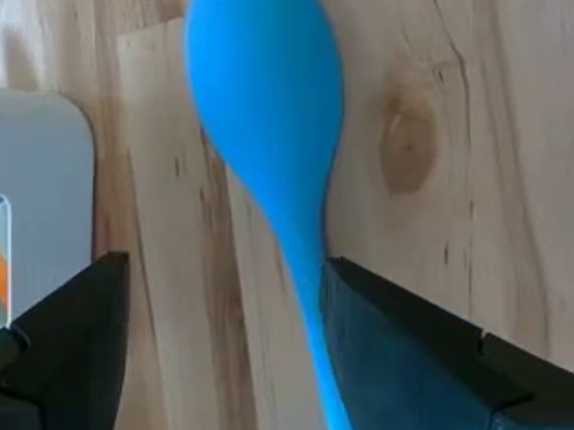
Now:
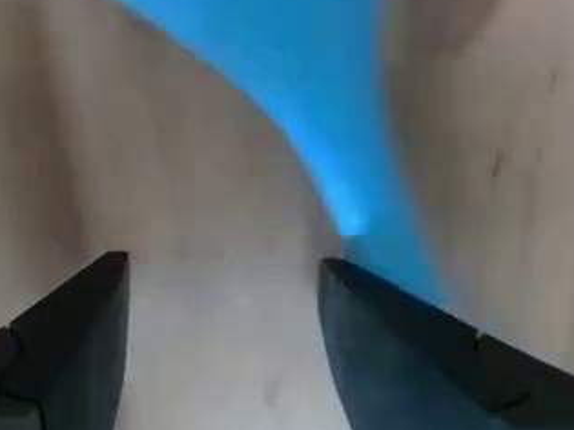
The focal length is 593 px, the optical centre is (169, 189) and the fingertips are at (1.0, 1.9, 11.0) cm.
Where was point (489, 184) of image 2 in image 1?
[440, 270]
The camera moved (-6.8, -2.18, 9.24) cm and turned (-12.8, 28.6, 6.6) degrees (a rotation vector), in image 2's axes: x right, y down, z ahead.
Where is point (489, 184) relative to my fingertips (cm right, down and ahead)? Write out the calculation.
In image 1: (440, 270)
Lens distortion: small
Without the rotation = (440, 270) rotated by (12.8, -28.6, -6.6) degrees = (126, 121)
Parallax in x = 126 − 489 = -363 px
Pixels from centre = 126 − 169 = -43 px
Depth = (focal length × move right − pixels from centre × move ahead) ÷ parallax = (593 × (-6.8) − (-43) × 9.24) ÷ (-363) = (-4032.4 − (-397.32)) ÷ (-363) = -3635.08 ÷ (-363) = 10.0 cm
Right of the camera = (x − centre x) × depth ÷ focal length = (489 − 169) × 10.0 ÷ 593 = 5.4 cm
Down from the camera = (y − centre y) × depth ÷ focal length = (184 − 189) × 10.0 ÷ 593 = -0.1 cm
Offset = (right, down, depth) − fingertips = (5.4, -0.1, 10.0) − (1.0, 1.9, 11.0) = (4.4, -2.0, -1.0) cm
Would closing now pinch that exact spot? no
